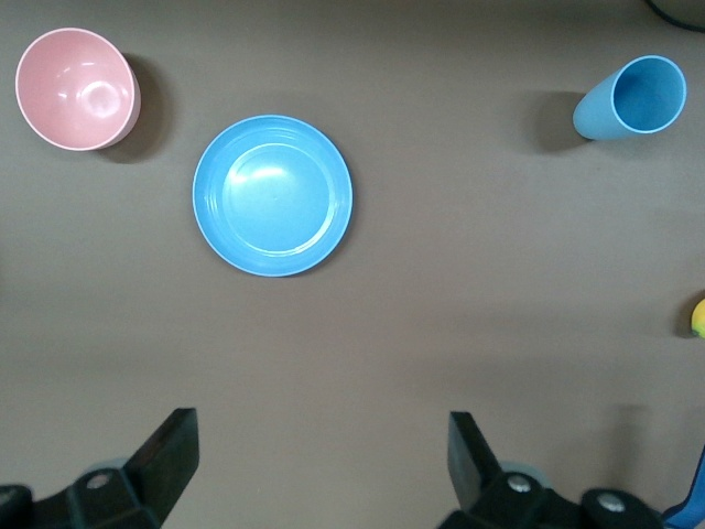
Q1. how much to nudge the hand left or right for the blue plate at <272, 187>
(in millimetres)
A1. Left: 91 mm.

Q2. image from the wrist: is it up or down to get on the blue plate at <272, 187>
A2. Up.

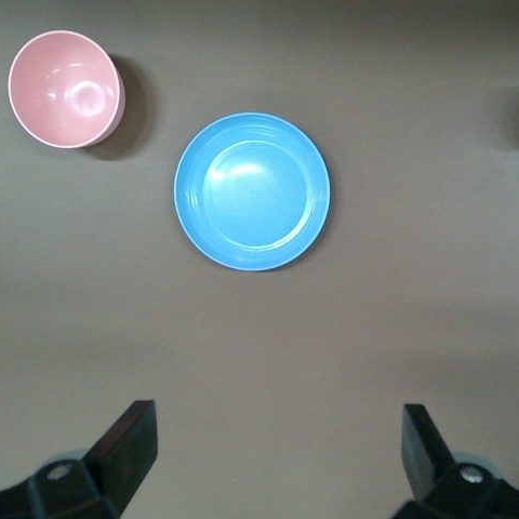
Q3. how much to nudge the hand left or right for the blue plate at <251, 184>
(in millimetres)
A3. Left: 63 mm.

Q4. image from the wrist: is it up or down to get on the blue plate at <251, 184>
A4. Up.

